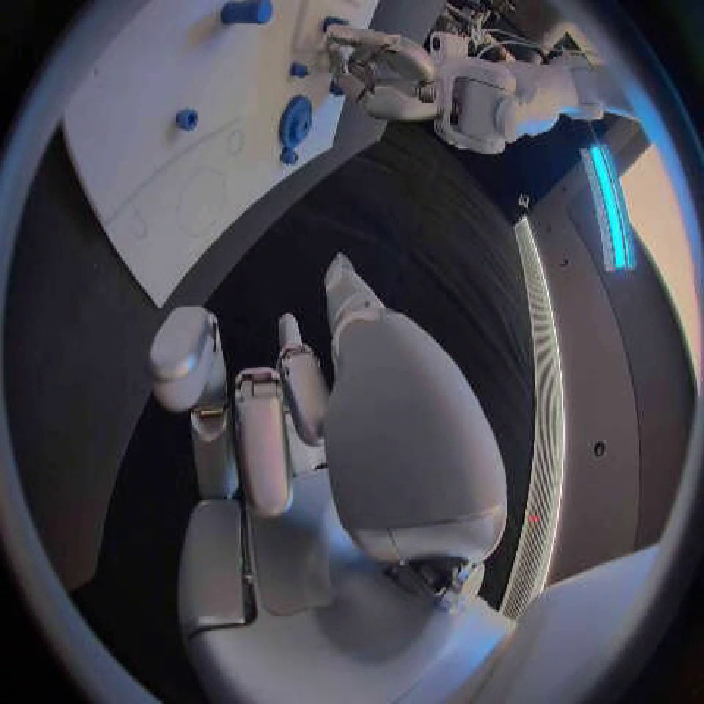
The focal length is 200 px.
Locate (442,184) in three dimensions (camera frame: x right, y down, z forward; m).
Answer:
(0.837, -1.181, 1.369)

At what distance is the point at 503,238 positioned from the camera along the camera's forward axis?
57.37 inches

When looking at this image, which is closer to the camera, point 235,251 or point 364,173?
point 235,251

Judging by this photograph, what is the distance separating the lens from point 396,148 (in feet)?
4.407

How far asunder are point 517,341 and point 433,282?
2.522 feet

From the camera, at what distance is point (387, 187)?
1.112 meters

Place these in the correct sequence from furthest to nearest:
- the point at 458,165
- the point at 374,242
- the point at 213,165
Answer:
the point at 458,165 > the point at 374,242 > the point at 213,165

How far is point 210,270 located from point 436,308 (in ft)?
3.107

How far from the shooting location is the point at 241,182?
0.189 m

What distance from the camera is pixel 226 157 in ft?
0.475

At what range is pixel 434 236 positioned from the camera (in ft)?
3.563

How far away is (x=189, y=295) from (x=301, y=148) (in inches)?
9.87

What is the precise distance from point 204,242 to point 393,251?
925 millimetres

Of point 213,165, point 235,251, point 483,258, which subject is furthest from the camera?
point 483,258

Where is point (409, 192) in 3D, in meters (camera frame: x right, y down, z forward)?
(0.441, -0.891, 1.165)

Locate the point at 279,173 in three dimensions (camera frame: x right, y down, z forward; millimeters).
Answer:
(-104, -221, 247)

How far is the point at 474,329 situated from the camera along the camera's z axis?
37.66 inches

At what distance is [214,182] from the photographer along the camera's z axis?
151mm

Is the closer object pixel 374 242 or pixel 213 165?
pixel 213 165

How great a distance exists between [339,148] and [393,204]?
2.732 feet

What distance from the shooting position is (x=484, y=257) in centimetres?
120.3

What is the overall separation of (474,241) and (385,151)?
2.988ft

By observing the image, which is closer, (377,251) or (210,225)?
(210,225)
